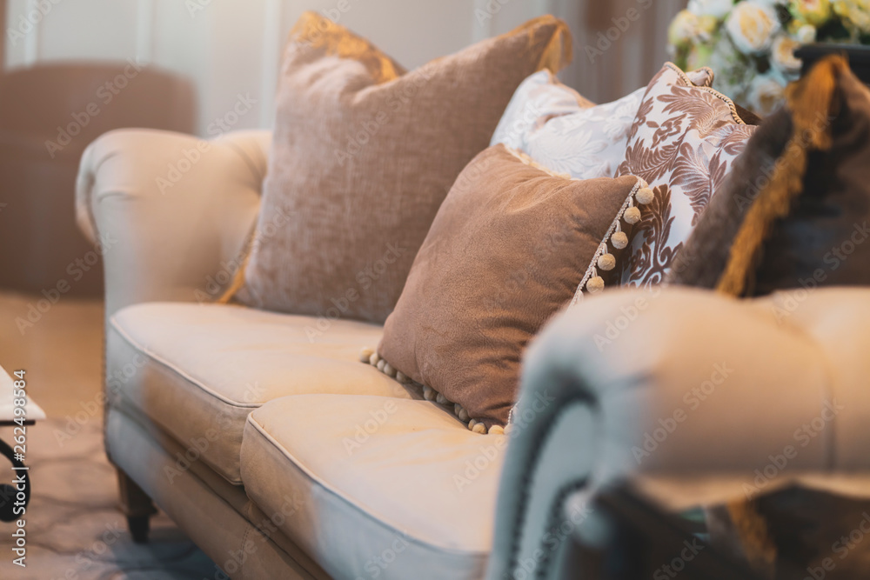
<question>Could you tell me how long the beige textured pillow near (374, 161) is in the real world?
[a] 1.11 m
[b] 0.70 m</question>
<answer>b</answer>
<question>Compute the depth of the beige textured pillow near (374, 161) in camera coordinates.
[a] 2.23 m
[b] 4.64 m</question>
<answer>a</answer>
